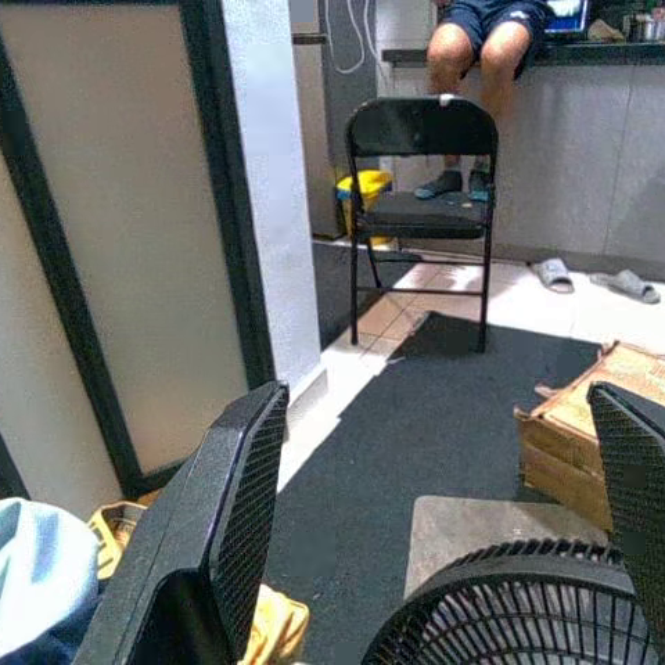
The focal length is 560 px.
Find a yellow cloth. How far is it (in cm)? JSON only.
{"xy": [279, 617], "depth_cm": 35.2}
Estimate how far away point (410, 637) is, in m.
0.38
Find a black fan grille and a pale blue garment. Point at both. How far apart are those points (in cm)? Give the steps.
Black fan grille: at (236, 574), depth ≈ 7.7 cm
Pale blue garment: at (14, 557), depth ≈ 26.7 cm
Offset in the image plane ≈ 17.2 cm
Depth offset = 26.7 - 7.7 = 19.0 cm
Total distance = √(offset in the image plane² + depth offset²) = √(17.2² + 19.0²) = 25.6 cm
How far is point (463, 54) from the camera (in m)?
1.62
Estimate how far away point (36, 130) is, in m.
0.83
